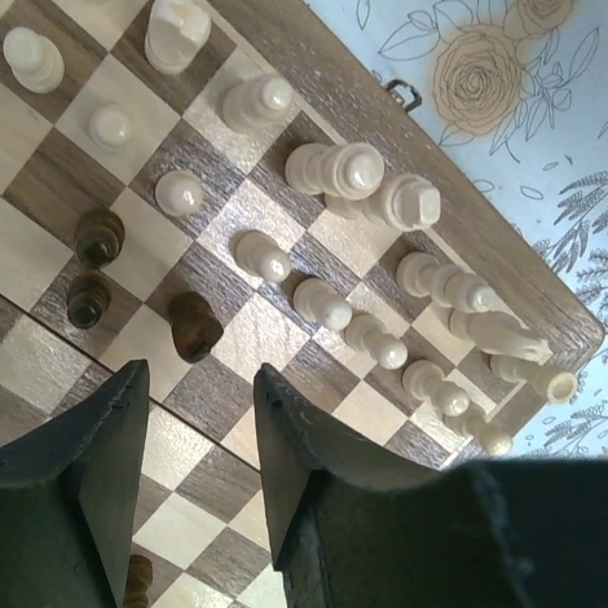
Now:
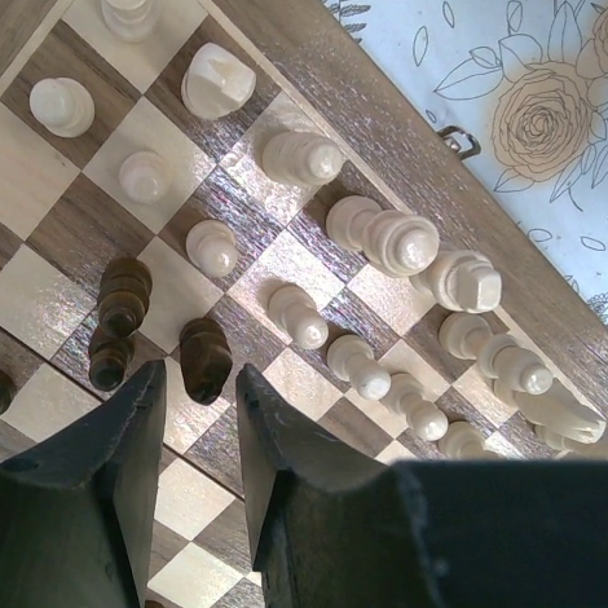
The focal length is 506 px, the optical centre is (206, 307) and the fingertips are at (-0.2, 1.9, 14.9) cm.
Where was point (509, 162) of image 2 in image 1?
[450, 117]
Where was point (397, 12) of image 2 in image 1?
out of view
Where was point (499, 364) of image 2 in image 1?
[449, 289]
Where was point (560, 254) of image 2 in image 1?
[503, 203]
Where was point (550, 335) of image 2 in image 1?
[496, 273]
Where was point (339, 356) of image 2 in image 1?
[304, 297]
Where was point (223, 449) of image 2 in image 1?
[201, 397]
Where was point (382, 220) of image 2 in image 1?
[332, 152]
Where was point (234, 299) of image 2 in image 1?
[203, 246]
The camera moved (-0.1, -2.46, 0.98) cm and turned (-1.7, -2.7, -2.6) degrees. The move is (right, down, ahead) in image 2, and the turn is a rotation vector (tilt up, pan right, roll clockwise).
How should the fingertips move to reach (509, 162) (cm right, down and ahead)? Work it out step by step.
In image 1: (450, 117)
Lens distortion: small
With the camera's turn undone = (450, 117) rotated by (1.7, 2.7, 2.6) degrees = (492, 107)
Disparity in y = 107 − 162 = -55 px
Pixels from centre = 107 − 307 = -200 px
Depth = (focal length × move down − pixels from centre × move ahead) / disparity = (506 × (-2.46) − (-200) × 0.98) / (-55) = (-1244.76 − (-196)) / (-55) = -1048.76 / (-55) = 19.1 cm
Right of the camera ≈ 11.6 cm
Down from the camera ≈ -5.6 cm
From the fingertips = (right, down, depth) − fingertips = (11.6, -5.6, 19.1) − (-0.2, 1.9, 14.9) = (11.8, -7.5, 4.2) cm
Between the fingers? no
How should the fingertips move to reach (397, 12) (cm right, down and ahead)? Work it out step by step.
In image 1: out of view, so can't triangulate
Depth by eye ≈ 17.3 cm
Right of the camera = (x − centre x) × depth / focal length = (397 − 206) × 17.3 / 506 = 6.5 cm
Down from the camera = (y − centre y) × depth / focal length = (12 − 307) × 17.3 / 506 = -10.1 cm
From the fingertips = (right, down, depth) − fingertips = (6.5, -10.1, 17.3) − (-0.2, 1.9, 14.9) = (6.7, -12.0, 2.4) cm
Between the fingers? no
